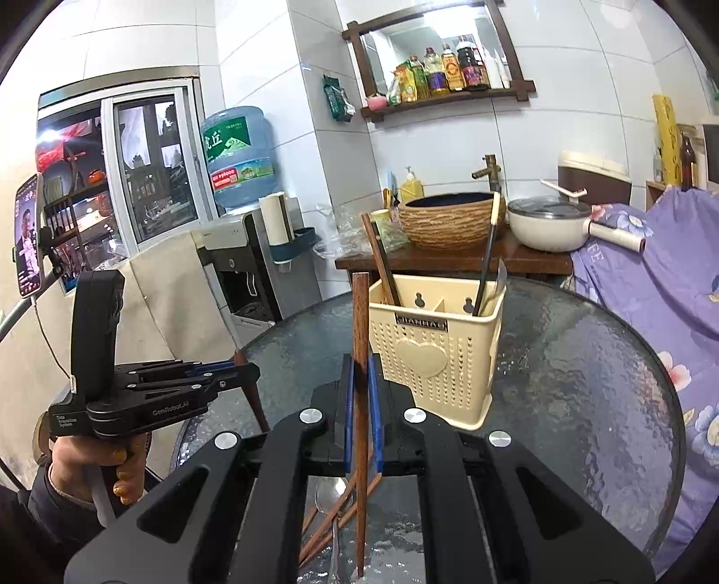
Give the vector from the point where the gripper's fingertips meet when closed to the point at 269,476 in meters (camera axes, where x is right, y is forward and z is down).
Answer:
(-0.024, -0.074, 0.010)

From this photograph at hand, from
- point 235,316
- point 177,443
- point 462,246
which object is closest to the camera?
point 177,443

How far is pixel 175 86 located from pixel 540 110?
1.56 metres

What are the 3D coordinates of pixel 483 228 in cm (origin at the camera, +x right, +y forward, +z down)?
(38.1, 77.2, -18.7)

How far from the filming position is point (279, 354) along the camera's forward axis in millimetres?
508

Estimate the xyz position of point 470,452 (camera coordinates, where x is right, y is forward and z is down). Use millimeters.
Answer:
(32, 66, 48)

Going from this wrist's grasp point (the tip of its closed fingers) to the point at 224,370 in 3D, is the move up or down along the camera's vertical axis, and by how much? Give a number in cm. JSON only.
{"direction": "down", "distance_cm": 2.7}

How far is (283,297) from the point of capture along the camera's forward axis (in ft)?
3.35

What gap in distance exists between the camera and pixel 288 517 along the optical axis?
0.04m

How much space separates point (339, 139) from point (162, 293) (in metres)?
0.93

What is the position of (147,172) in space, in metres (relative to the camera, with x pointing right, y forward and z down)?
(-0.906, 0.846, -0.501)

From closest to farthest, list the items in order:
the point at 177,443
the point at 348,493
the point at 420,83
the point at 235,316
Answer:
the point at 348,493
the point at 177,443
the point at 420,83
the point at 235,316

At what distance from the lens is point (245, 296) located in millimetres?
1110

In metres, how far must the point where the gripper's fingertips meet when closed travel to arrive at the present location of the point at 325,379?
0.31

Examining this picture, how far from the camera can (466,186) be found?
1.07 meters

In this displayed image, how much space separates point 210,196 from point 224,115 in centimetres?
41.4

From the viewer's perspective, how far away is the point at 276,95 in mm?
862

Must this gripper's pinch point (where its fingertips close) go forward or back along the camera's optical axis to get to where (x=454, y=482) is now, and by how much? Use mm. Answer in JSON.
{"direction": "back", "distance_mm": 77}

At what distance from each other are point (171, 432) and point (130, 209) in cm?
93.1

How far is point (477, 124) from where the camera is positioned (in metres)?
0.92

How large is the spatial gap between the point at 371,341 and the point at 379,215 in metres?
0.85

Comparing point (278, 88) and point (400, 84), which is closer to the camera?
point (278, 88)

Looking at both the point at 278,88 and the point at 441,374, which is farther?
the point at 278,88

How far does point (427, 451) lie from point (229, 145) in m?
1.04

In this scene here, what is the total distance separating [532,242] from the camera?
0.67 m

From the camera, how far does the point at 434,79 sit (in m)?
0.83

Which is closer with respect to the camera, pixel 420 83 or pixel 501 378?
pixel 501 378
